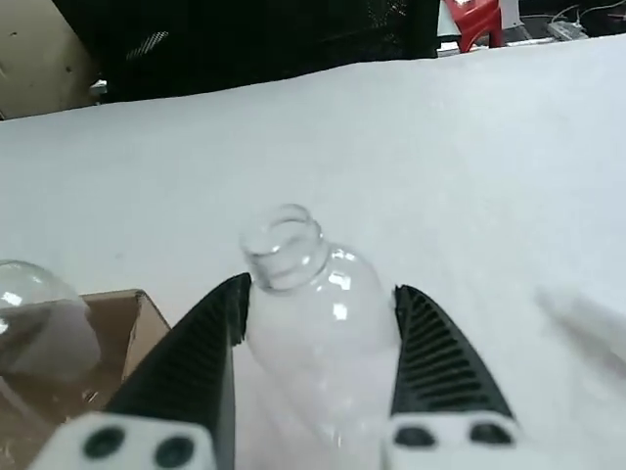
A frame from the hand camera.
Prompt: Pixel x=119, y=190 — depth?
Response: 342 millimeters

Prompt: How much distance separates the camera from pixel x=327, y=449?
Response: 188 millimeters

Prompt: distance from camera to pixel x=352, y=153?
Response: 341 millimeters

Prompt: I need the actual distance from pixel x=16, y=251 to pixel x=494, y=290, not the on-screen one.
Response: 314 millimeters

Prompt: Please tell me the depth of pixel x=16, y=251 as seen from the camera.
Response: 307 millimeters

Prompt: Which is at a greater distance from the camera, pixel x=494, y=290 or pixel x=192, y=332?
Response: Pixel x=494, y=290

Prompt: Say the depth of pixel x=151, y=56.
Response: 547 millimeters

